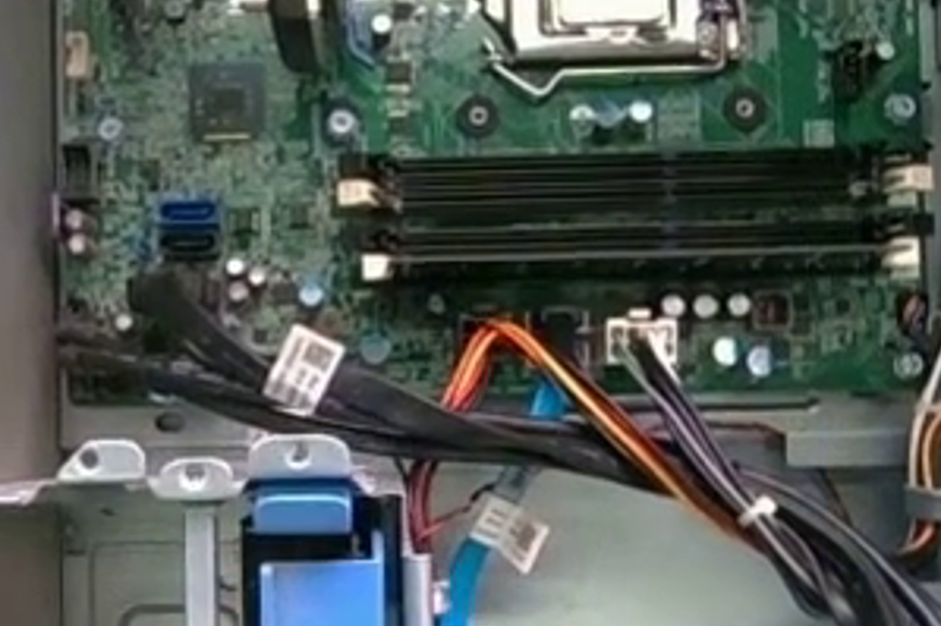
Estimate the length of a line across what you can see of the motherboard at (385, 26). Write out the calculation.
True size ≈ 24.2 cm
Opposite edges: (64, 26), (917, 26)
Apparent size = 917 - 64 = 853 px
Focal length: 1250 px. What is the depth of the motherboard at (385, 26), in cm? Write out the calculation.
Depth = focal length * true size / apparent size = 1250 * 24.2 / 853 = 35.5 cm
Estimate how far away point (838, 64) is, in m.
0.342
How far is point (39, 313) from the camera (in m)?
0.340
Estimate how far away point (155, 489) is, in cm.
21.5
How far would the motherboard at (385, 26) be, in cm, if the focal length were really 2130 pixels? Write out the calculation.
Depth = focal length * true size / apparent size = 2130 * 24.2 / 853 = 60.4 cm
